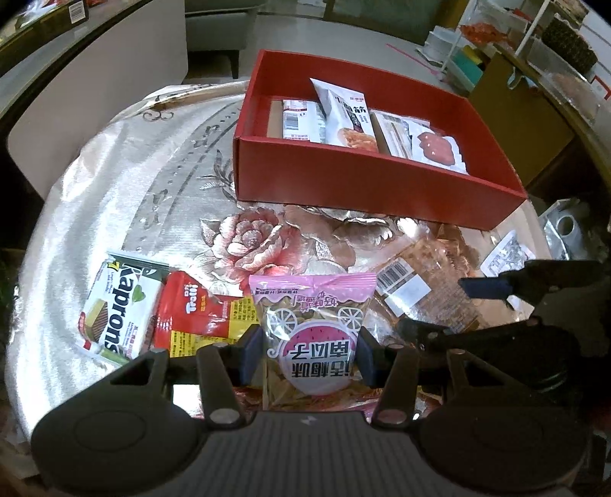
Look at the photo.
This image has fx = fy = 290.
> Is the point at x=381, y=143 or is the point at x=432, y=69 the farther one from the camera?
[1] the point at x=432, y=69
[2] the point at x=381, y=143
[1] the point at x=432, y=69
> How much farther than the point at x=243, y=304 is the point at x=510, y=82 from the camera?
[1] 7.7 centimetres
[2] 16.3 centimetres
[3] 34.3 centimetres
[3] 34.3 centimetres
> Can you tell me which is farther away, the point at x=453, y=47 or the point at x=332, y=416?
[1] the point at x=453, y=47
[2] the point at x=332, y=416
[1] the point at x=453, y=47
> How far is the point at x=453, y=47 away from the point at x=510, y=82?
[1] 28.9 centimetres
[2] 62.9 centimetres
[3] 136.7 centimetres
[2] 62.9 centimetres
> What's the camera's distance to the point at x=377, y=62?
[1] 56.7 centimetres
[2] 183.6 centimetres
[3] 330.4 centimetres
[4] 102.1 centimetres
[4] 102.1 centimetres
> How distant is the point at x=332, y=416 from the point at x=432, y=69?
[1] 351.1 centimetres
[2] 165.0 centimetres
[2] 165.0 centimetres
